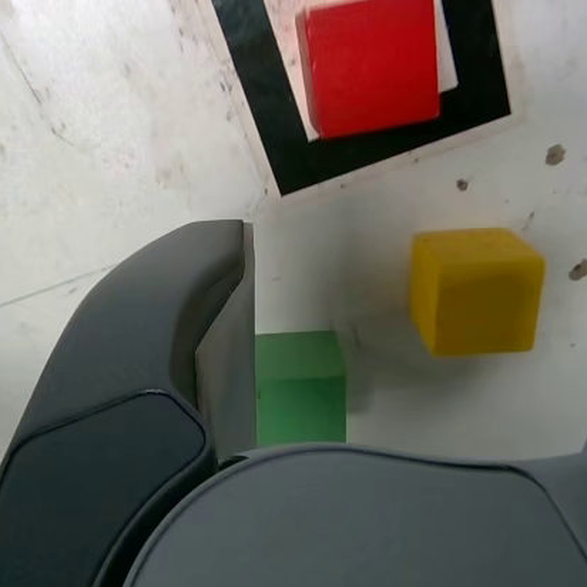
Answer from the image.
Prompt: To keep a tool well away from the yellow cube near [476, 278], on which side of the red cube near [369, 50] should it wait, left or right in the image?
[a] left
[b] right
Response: [a] left

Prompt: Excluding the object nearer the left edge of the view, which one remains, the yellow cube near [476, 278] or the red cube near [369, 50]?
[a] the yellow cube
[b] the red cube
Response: [a] the yellow cube

